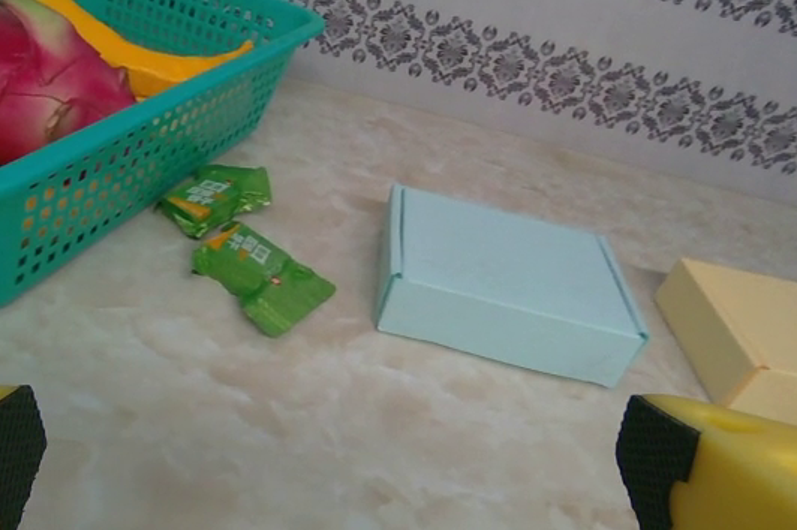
Operator: Along its longest axis, how long is the green packet seen at (277, 291)?
Robot: 0.072 meters
Operator: Estimate the camera's range to the box seen at (493, 283).
Robot: 0.343 meters
Operator: Roughly how far is the green packet seen at (277, 291) from the box seen at (493, 283) in the actual scene?
Robot: 0.126 meters
Operator: At what distance from the camera does the green packet seen at (277, 291) appear?
Robot: 0.343 meters
